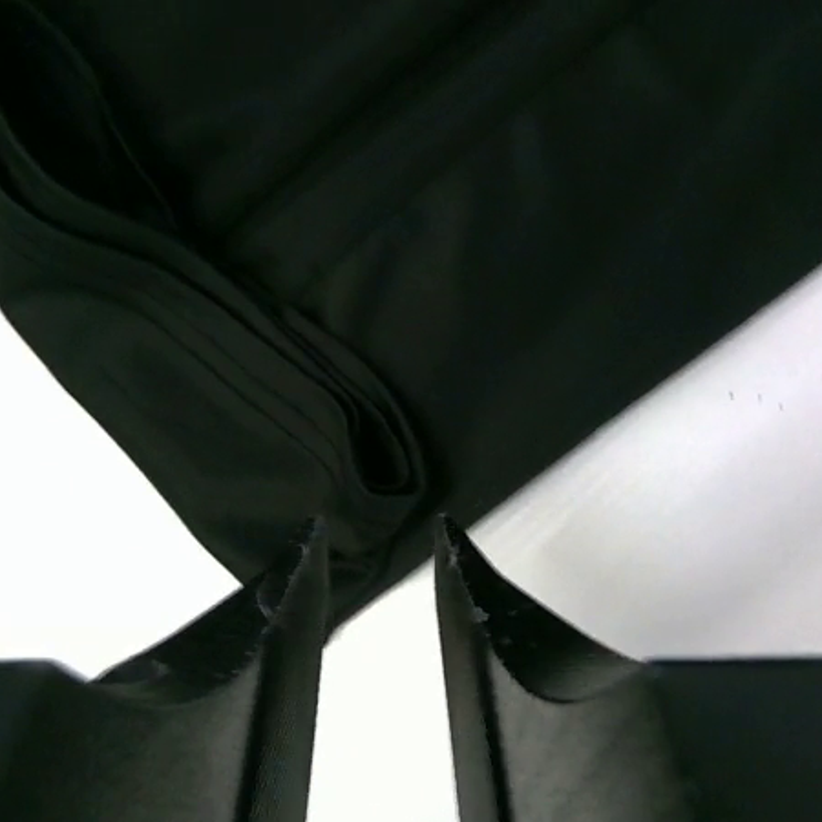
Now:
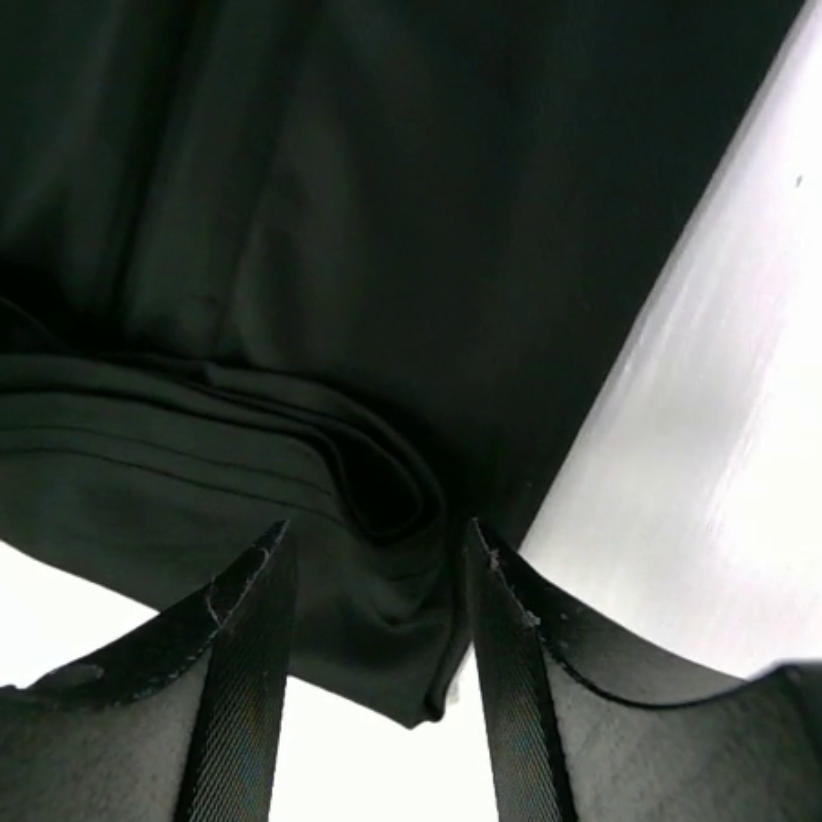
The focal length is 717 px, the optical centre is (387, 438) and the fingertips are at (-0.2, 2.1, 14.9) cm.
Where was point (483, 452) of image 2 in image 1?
[459, 465]
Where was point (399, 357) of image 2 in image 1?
[436, 374]
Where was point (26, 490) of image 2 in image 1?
[90, 328]
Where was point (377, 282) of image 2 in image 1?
[446, 316]
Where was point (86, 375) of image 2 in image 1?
[192, 268]
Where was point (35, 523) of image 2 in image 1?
[80, 357]
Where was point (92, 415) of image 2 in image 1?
[179, 298]
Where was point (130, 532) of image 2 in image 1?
[158, 400]
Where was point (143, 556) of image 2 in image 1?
[158, 425]
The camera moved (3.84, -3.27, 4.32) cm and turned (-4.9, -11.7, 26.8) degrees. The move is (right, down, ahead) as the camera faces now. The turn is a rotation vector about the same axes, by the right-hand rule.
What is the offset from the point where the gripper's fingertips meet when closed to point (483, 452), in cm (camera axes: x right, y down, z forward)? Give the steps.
In image 1: (459, 465)
Lens distortion: small
Without the rotation = (459, 465) rotated by (4.9, 11.7, -26.8) degrees = (597, 334)
Parallax in y = 334 - 452 = -118 px
Pixels from centre = 334 - 438 = -104 px
Depth = (focal length × move down - pixels from centre × move ahead) / parallax = (717 × (-3.27) - (-104) × 4.32) / (-118) = (-2344.59 - (-449.28)) / (-118) = -1895.31 / (-118) = 16.1 cm
Right of the camera = (x - centre x) × depth / focal length = (483 - 387) × 16.1 / 717 = 2.2 cm
Down from the camera = (y - centre y) × depth / focal length = (452 - 438) × 16.1 / 717 = 0.3 cm
Offset = (right, down, depth) - fingertips = (2.2, 0.3, 16.1) - (-0.2, 2.1, 14.9) = (2.4, -1.8, 1.2) cm
Would the fingertips close on that exact spot? no
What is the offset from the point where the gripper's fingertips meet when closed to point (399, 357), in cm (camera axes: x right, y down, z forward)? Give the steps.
In image 1: (436, 374)
Lens distortion: small
Without the rotation = (436, 374) rotated by (4.9, 11.7, -26.8) degrees = (533, 260)
Parallax in x = 533 - 399 = 134 px
Pixels from centre = 533 - 387 = 146 px
Depth = (focal length × move right - pixels from centre × move ahead) / parallax = (717 × 3.84 - 146 × 4.32) / 134 = (2753.28 - 630.72) / 134 = 2122.56 / 134 = 15.8 cm
Right of the camera = (x - centre x) × depth / focal length = (399 - 387) × 15.8 / 717 = 0.3 cm
Down from the camera = (y - centre y) × depth / focal length = (357 - 438) × 15.8 / 717 = -1.8 cm
Offset = (right, down, depth) - fingertips = (0.3, -1.8, 15.8) - (-0.2, 2.1, 14.9) = (0.5, -3.9, 0.9) cm
Would the fingertips close on that exact spot? no
